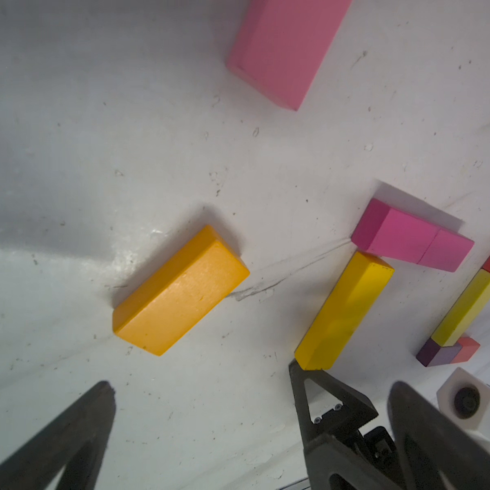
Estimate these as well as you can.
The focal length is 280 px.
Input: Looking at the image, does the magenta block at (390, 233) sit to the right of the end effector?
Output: yes
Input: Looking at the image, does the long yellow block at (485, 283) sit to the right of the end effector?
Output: yes
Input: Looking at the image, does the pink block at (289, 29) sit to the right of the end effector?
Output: yes
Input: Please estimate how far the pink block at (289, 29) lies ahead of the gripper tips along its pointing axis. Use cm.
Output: The pink block at (289, 29): 5.0 cm.
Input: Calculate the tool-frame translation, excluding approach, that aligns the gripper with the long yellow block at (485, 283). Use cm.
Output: Move 23.6 cm right and 7.4 cm down.
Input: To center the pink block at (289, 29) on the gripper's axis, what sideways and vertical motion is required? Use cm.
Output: Shift 1.2 cm right and 10.6 cm up.
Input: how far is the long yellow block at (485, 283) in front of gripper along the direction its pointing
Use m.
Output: About 0.169 m along the axis.
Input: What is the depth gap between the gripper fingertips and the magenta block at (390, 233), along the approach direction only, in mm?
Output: It's 87 mm.
